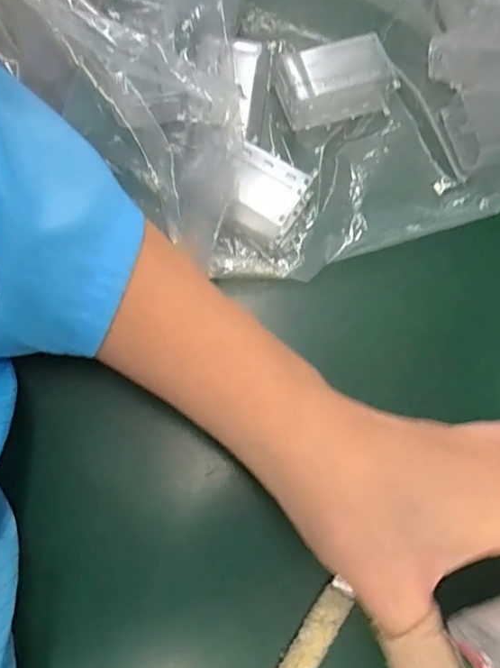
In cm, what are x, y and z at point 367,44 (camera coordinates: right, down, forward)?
(6.2, -15.3, 29.2)

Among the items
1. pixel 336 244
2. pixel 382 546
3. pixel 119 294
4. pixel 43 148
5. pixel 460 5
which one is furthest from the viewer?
pixel 460 5

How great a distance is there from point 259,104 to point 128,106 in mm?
67

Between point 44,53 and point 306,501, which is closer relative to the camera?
point 306,501

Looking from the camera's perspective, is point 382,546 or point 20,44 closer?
point 382,546

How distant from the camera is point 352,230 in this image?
0.270m

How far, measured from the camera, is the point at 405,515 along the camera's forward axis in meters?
0.183

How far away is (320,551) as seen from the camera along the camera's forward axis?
19.2cm

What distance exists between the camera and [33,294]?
0.661 ft

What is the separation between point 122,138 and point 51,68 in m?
0.055

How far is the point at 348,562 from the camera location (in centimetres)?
18.7

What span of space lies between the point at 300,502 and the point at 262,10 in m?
0.275

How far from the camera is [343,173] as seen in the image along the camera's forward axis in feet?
0.949

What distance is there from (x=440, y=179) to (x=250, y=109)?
0.106m

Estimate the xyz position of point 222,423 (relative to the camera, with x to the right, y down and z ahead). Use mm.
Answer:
(-11, 33, 204)

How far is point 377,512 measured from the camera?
18.6 centimetres

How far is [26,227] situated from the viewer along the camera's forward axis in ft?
0.626

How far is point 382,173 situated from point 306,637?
223mm

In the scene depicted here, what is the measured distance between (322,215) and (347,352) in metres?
0.072

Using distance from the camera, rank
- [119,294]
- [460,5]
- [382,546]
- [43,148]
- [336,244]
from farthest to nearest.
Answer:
[460,5]
[336,244]
[43,148]
[119,294]
[382,546]

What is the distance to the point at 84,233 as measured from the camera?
0.204 metres

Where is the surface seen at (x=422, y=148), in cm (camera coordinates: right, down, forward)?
(9.3, -10.0, 29.8)

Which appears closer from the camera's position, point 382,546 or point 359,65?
point 382,546
